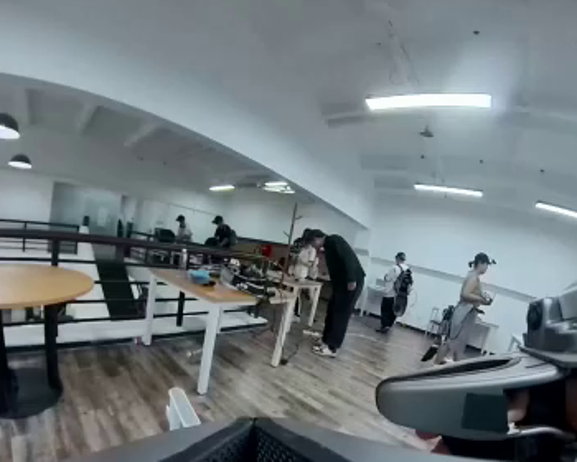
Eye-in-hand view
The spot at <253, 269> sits 208.6 centimetres from the camera.
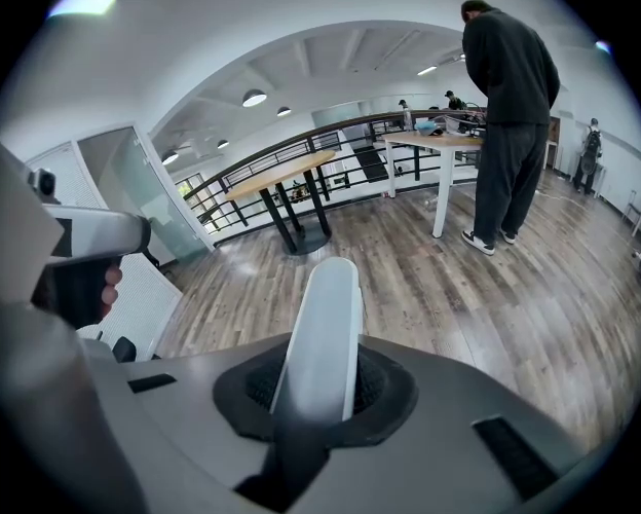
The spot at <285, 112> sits 399.4 centimetres from the camera.
